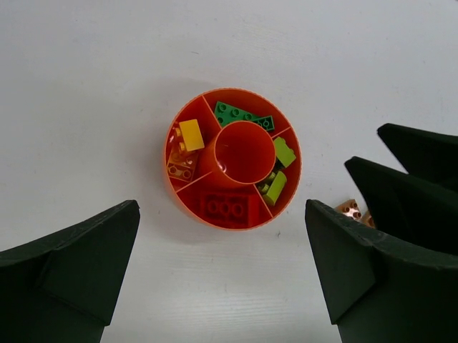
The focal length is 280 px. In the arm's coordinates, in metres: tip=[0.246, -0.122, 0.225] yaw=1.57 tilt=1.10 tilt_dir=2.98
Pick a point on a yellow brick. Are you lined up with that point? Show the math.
Yellow brick: at (189, 128)
Spot straight below the gripper: (175, 219)
Error right in the picture ≈ 0.003 m
Error up in the picture ≈ 0.089 m
Picture right, in the arm's axes = (cos(yaw), sin(yaw)) = (cos(1.57), sin(1.57)) = (0.001, 1.000)
Picture up, in the arm's axes = (-sin(yaw), cos(yaw)) = (-1.000, 0.001)
Move = error right * picture right + error up * picture up = 0.003 * (0.001, 1.000) + 0.089 * (-1.000, 0.001) = (-0.089, 0.003) m
New position = tip + move = (0.246, -0.122) + (-0.089, 0.003) = (0.157, -0.119) m
Distance to move = sqrt((-0.089)^2 + 0.003^2) = 0.089 m
Lined up (within 0.02 m)? 0.089 >= 0.02, so no
